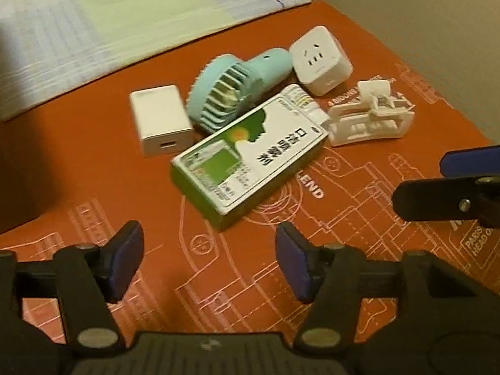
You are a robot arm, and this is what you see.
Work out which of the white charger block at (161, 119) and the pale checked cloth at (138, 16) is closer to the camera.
The white charger block
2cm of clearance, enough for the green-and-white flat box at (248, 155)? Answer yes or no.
No
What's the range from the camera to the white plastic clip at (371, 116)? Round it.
29cm
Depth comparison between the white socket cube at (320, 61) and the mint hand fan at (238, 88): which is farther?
The white socket cube
